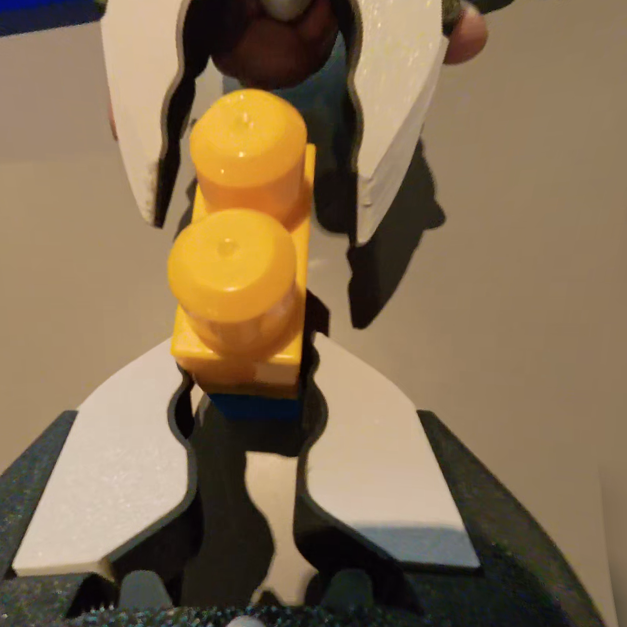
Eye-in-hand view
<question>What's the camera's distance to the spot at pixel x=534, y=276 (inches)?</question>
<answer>7.5 in</answer>
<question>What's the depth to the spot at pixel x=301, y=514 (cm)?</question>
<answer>7.1 cm</answer>
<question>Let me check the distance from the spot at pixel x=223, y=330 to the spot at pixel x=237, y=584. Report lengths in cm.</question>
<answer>10.9 cm</answer>
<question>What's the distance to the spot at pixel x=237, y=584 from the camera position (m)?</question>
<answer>0.130 m</answer>
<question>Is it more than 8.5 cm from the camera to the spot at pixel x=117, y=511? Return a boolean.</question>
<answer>false</answer>
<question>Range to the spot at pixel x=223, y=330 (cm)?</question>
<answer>8.1 cm</answer>
